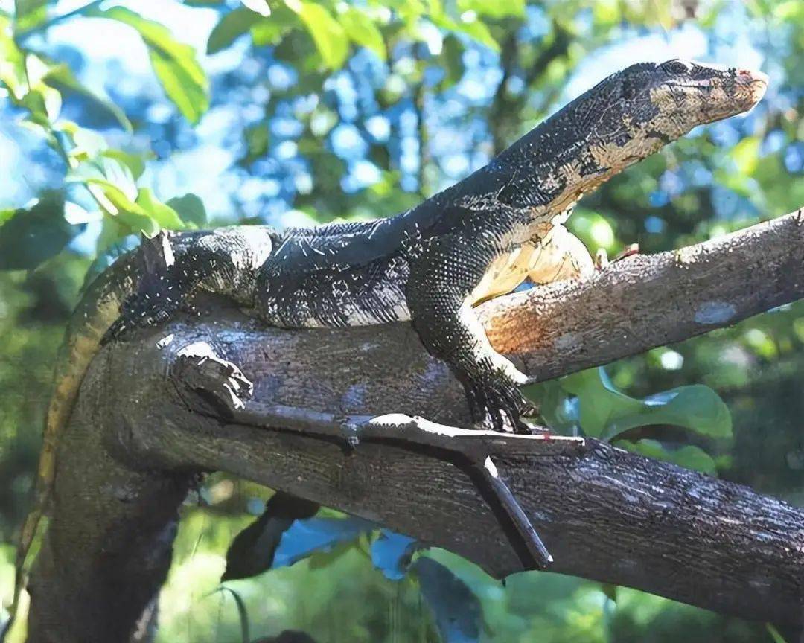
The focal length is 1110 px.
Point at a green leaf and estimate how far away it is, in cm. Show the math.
Location: (629, 410)
Endpoints: (529, 392), (730, 414)
Size in the image = sqrt((730 - 529)^2 + (414 - 392)^2) = 202 px
Real size ≈ 16.0 cm
Distance from the camera = focal length * real size / size in the image = 1110 * 16.0 / 202 = 87.9 cm
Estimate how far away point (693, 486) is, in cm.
70.8
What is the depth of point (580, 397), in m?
0.88
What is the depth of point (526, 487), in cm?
71.7
